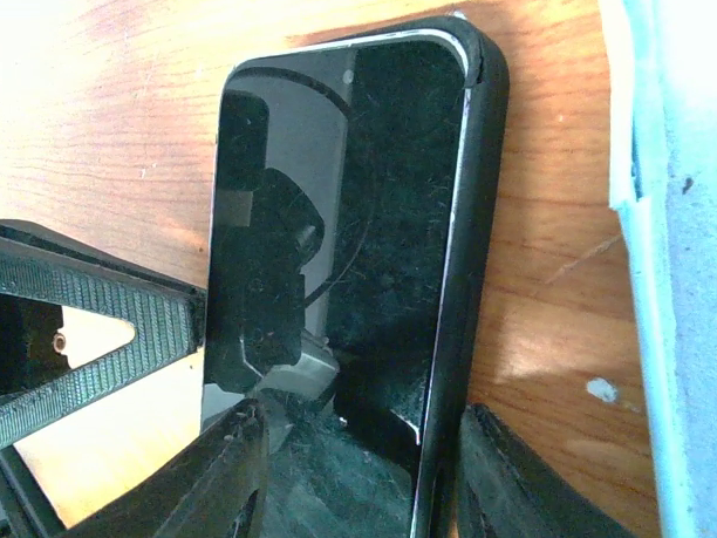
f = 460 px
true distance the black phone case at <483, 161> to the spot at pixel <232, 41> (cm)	11
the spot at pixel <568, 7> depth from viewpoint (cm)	8
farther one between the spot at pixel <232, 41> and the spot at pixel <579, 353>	spot at pixel <232, 41>
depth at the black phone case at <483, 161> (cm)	8
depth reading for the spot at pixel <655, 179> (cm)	7
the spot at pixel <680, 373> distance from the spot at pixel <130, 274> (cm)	13
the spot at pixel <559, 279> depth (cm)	9
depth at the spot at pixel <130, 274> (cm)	13
